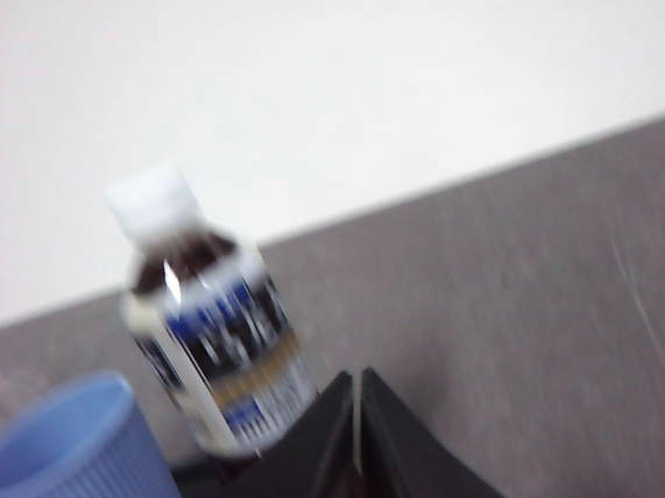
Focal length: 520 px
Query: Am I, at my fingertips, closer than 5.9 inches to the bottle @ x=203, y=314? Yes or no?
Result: yes
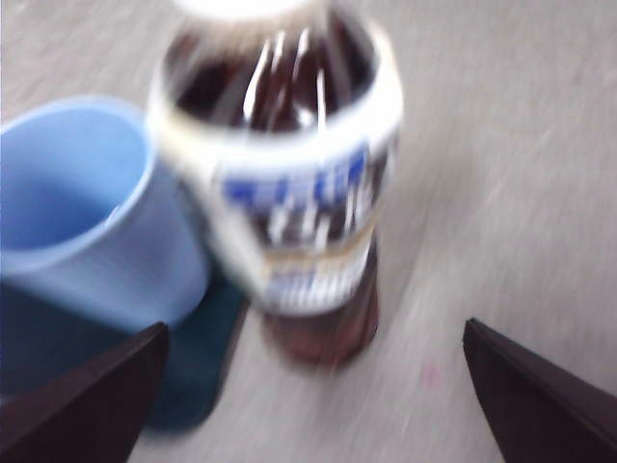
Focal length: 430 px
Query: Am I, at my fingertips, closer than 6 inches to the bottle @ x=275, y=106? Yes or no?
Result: yes
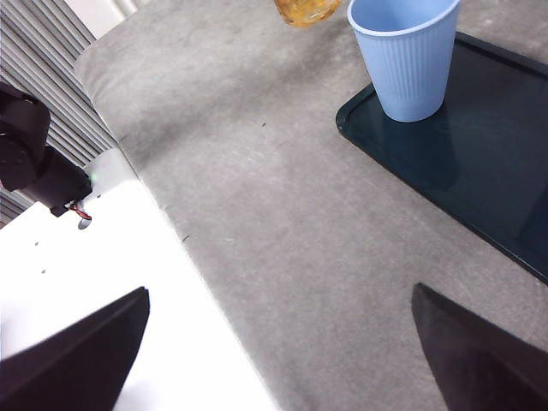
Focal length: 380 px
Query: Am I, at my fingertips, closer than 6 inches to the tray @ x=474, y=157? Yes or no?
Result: no
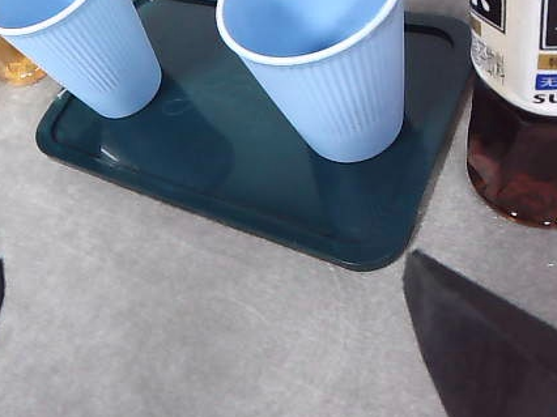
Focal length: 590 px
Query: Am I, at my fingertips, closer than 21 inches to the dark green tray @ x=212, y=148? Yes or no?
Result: yes
